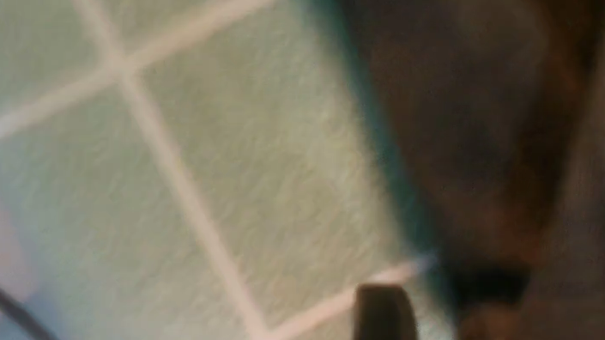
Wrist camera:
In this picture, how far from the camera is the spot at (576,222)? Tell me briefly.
Close to 12.0cm.
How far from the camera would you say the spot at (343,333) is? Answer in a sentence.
It's roughly 12.7cm from the lens.
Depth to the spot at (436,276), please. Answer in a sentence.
I'd say 12.5cm.
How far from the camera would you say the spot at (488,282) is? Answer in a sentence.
It's 12.5cm away.
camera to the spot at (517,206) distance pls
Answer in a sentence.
It's roughly 12.2cm from the lens.
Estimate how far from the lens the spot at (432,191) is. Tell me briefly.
Approximately 12.1cm.
